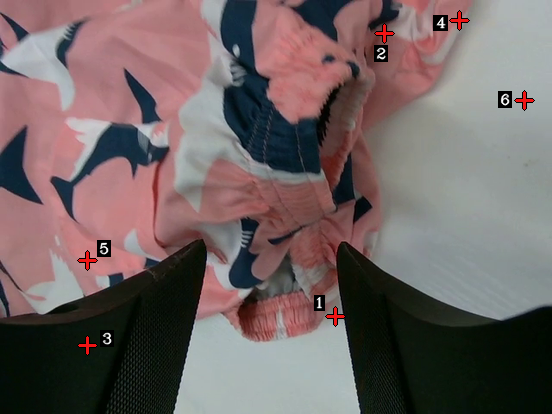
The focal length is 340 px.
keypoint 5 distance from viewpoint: 23.8 centimeters.
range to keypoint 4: 17.3 centimeters.
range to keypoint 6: 17.9 centimeters.
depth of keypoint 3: 6.1 centimeters.
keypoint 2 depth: 19.0 centimeters.
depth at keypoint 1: 23.4 centimeters.
